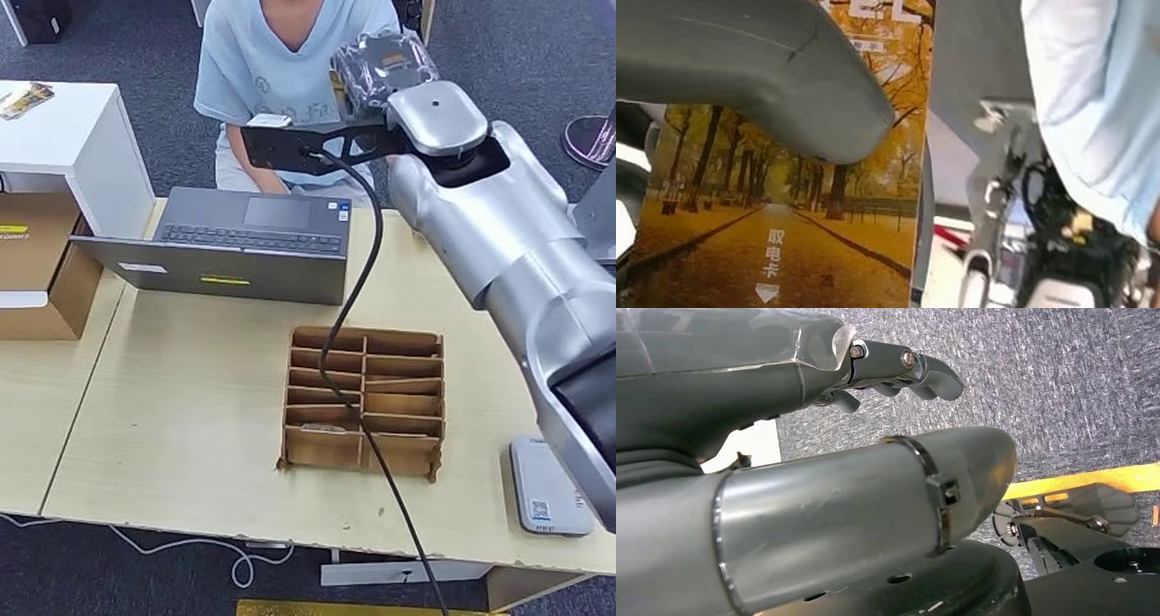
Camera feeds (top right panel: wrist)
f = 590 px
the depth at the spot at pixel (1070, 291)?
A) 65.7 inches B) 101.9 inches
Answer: A) 65.7 inches
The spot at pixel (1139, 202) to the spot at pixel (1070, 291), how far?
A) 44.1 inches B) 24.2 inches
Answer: A) 44.1 inches
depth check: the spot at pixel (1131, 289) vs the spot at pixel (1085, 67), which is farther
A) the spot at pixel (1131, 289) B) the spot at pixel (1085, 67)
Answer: A) the spot at pixel (1131, 289)
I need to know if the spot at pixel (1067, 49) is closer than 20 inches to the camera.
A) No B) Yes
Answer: A) No
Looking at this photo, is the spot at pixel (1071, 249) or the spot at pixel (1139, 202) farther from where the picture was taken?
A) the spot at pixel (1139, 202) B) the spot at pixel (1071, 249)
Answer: B) the spot at pixel (1071, 249)
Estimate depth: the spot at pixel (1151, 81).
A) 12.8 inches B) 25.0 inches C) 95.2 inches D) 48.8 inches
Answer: B) 25.0 inches
